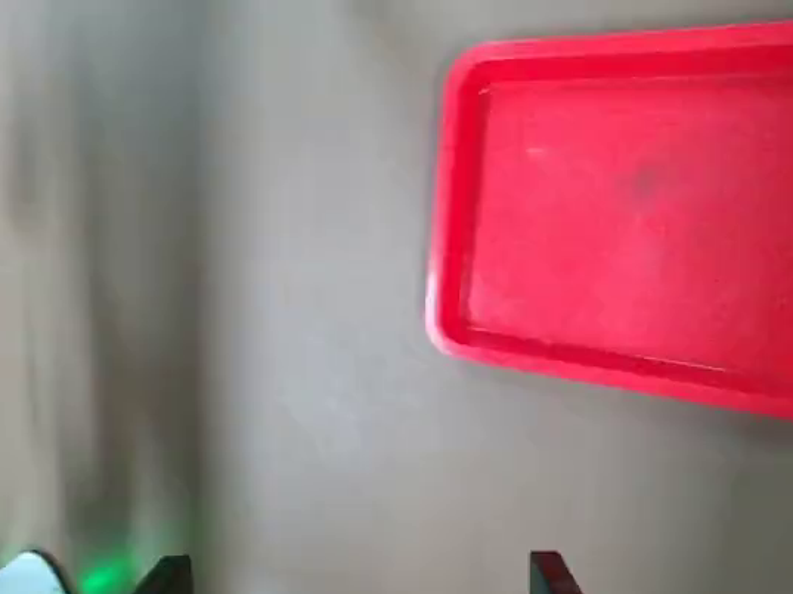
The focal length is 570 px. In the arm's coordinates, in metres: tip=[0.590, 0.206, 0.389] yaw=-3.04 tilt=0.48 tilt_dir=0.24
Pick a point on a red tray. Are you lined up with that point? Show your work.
Red tray: at (653, 192)
Spot straight below the gripper: (593, 348)
Offset right in the image ≈ 0.039 m
Offset up in the image ≈ 0.128 m
Image right, in the arm's axes = (cos(yaw), sin(yaw)) = (cos(-3.04), sin(-3.04)) = (-0.995, -0.101)
Image up, in the arm's axes = (-sin(yaw), cos(yaw)) = (0.101, -0.995)
Move = offset right × image right + offset up × image up = 0.039 × (-0.995, -0.101) + 0.128 × (0.101, -0.995) = (-0.026, -0.131) m
New position = tip + move = (0.590, 0.206) + (-0.026, -0.131) = (0.564, 0.075) m
Distance to move = √((-0.026)² + (-0.131)²) = 0.134 m
Lined up (within 0.02 m)? 0.134 ≥ 0.02, so no
